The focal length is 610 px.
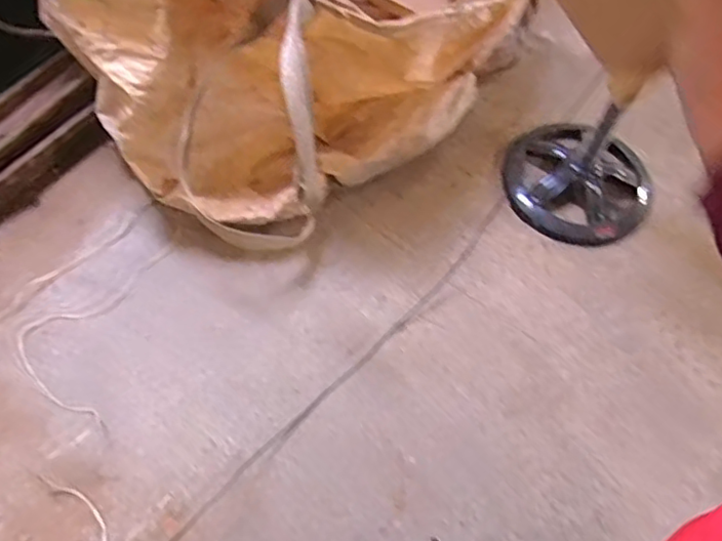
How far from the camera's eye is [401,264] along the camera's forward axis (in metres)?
1.543

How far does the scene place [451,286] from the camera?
155.8 cm

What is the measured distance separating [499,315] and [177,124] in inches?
35.02

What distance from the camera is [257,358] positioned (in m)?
1.452

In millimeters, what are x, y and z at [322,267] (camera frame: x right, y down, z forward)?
(-100, -7, 1592)

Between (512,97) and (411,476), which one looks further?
(512,97)

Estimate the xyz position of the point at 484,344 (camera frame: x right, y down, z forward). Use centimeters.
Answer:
(30.1, 18.1, 149.6)

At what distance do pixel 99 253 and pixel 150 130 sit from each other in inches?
16.15

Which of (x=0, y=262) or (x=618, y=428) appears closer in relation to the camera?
(x=618, y=428)

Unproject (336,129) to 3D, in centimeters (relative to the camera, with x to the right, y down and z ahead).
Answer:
(-6.6, -38.6, 167.9)

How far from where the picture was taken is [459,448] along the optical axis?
1.386m

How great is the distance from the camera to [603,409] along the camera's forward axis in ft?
4.712

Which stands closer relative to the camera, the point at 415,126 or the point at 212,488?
the point at 212,488

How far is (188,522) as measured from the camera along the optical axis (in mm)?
1298

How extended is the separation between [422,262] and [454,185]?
0.292 m

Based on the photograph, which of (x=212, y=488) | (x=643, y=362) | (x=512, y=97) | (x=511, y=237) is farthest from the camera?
(x=512, y=97)

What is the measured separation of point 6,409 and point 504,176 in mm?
1369

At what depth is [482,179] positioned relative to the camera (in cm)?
172.9

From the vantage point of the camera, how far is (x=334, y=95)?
5.276 feet

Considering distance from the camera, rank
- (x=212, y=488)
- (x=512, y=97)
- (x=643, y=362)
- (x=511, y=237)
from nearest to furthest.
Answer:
1. (x=212, y=488)
2. (x=643, y=362)
3. (x=511, y=237)
4. (x=512, y=97)

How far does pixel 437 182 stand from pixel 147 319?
85.2 cm

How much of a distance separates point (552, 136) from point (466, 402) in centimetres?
80.1

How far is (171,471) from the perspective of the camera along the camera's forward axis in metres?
1.345
